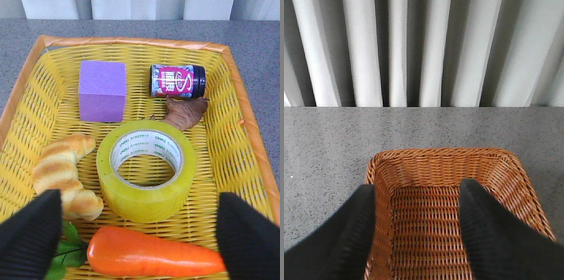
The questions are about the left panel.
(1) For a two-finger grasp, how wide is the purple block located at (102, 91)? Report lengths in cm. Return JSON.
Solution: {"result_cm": 6.0}
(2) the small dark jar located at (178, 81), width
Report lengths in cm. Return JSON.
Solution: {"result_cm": 4.5}
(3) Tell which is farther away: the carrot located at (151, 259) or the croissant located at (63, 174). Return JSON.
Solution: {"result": "croissant"}
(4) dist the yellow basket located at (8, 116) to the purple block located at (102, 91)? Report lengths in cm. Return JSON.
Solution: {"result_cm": 11.4}
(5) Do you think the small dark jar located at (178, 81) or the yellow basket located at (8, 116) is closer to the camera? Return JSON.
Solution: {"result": "yellow basket"}
